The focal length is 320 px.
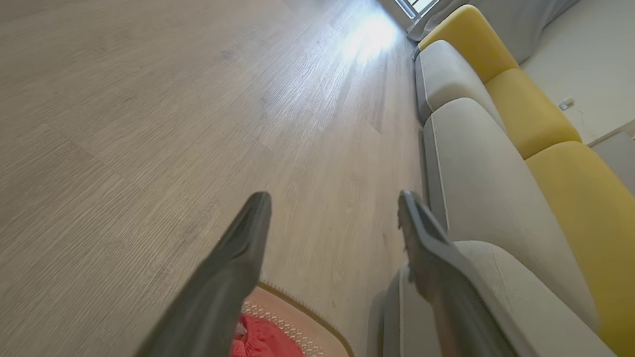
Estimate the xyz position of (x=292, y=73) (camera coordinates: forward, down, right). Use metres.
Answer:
(1.171, -0.389, -0.094)

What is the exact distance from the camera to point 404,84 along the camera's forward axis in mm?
2183

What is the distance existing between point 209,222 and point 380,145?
899mm

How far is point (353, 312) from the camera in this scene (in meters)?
0.76

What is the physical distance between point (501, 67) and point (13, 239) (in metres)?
3.18

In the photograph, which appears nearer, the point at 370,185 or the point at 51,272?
the point at 51,272

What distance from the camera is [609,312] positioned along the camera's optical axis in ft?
3.35

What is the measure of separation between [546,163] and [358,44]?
1.31 metres

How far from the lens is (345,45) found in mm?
1760

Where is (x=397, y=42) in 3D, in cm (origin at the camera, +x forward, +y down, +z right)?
(285.0, -126.9, 74.3)

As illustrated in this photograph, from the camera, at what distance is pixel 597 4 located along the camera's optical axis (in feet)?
9.07

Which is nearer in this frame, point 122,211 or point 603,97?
point 122,211

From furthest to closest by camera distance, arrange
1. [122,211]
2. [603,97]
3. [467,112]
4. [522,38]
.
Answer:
[522,38], [603,97], [467,112], [122,211]

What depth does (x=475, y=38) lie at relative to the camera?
2.61 meters

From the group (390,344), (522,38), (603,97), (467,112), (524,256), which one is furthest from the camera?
(522,38)

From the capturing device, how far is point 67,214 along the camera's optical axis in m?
0.49

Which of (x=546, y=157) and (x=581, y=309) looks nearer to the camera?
(x=581, y=309)

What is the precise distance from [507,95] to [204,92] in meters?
2.38

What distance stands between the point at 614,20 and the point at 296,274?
354.8 centimetres

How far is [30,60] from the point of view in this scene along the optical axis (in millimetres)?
562

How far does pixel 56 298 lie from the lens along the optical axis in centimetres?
43.1

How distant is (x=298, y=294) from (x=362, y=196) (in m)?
0.45

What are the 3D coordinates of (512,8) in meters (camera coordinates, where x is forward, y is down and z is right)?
(3.035, -1.777, 2.021)
